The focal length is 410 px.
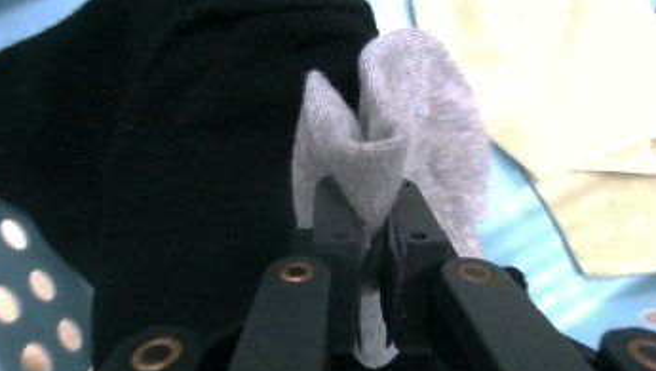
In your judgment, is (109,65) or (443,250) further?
(109,65)

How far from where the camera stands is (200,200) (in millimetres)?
122

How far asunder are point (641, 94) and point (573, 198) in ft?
0.148

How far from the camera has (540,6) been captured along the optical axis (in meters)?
0.154

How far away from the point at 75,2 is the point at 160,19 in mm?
36

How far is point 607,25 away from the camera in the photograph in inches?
6.08

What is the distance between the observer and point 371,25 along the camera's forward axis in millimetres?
114

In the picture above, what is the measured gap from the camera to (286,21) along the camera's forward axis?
119 millimetres

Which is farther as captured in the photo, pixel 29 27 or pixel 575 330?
pixel 575 330

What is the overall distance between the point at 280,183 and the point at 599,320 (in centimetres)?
13.3

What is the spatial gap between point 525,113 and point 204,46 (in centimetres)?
11.5

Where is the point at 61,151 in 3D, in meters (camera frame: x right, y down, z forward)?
(-0.069, -0.009, 0.106)

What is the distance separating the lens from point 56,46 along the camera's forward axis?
10.0 centimetres

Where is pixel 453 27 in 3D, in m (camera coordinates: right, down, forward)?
(0.045, -0.057, 0.148)

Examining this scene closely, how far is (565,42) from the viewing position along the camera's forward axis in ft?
0.507

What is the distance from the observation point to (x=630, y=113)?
15.3 centimetres

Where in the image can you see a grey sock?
(405,132)

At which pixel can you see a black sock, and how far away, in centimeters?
(185, 143), 12.0 centimeters

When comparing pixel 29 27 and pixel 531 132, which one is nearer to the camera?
pixel 29 27
